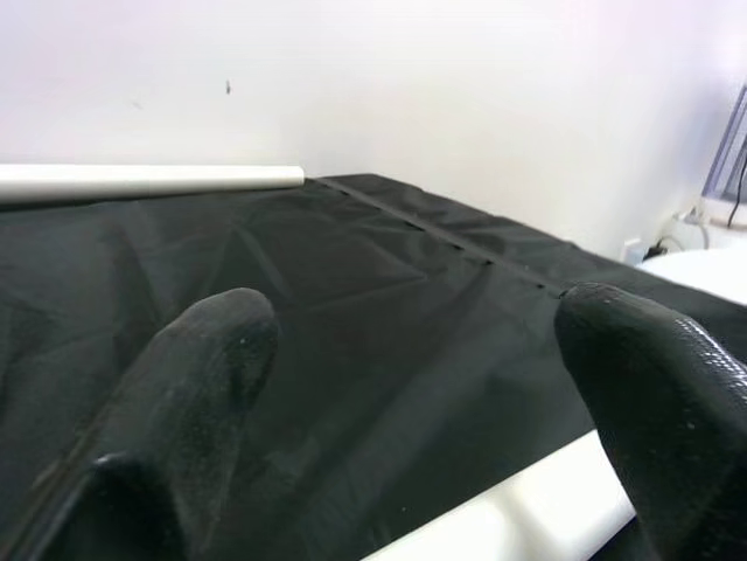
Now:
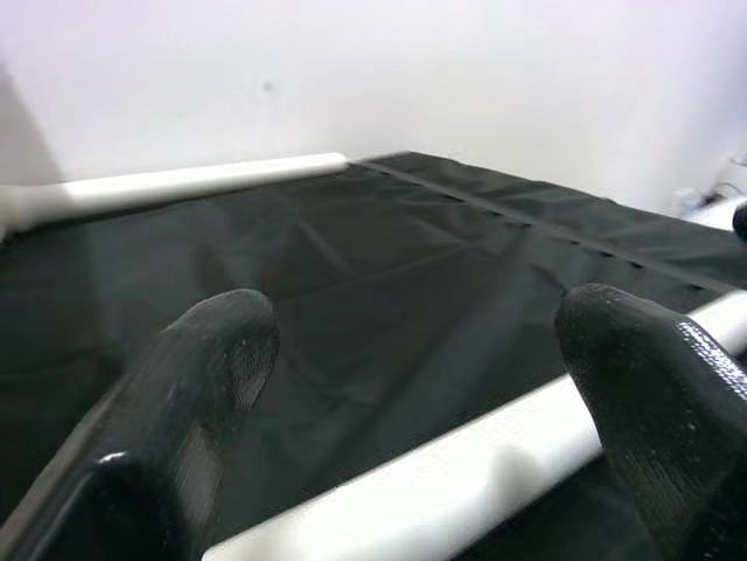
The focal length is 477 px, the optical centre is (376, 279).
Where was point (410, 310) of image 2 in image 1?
[359, 350]
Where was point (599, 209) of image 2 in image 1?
[562, 252]
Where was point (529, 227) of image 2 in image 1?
[492, 265]
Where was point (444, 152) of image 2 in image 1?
[406, 178]
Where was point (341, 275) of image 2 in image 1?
[283, 301]
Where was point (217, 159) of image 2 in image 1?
[159, 158]
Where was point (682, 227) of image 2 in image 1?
[646, 278]
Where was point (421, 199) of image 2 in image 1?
[380, 224]
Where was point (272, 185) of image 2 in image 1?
[219, 193]
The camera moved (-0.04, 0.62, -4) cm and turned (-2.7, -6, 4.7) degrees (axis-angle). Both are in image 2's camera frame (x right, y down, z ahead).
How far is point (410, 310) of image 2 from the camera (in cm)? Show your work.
Same point in image 1: (359, 350)
Lens distortion: small
With the camera's turn undone = (359, 350) rotated by (2.7, 6, -4.7) degrees = (414, 326)
Shift in y = 326 − 310 = 16 px
Pixels from centre = 326 − 279 = 47 px
Depth = (focal length × move down − pixels from centre × move ahead) ÷ shift = (477 × 0.62 − 47 × (-4)) ÷ 16 = (295.74 − (-188)) ÷ 16 = 483.74 ÷ 16 = 30.2 cm
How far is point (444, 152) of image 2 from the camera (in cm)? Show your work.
Same point in image 1: (406, 178)
Lens distortion: small
With the camera's turn undone = (406, 178) rotated by (2.7, 6, -4.7) degrees = (448, 149)
Shift in x = 448 − 444 = 4 px, too small to triangulate
Depth ≈ 71.8 cm
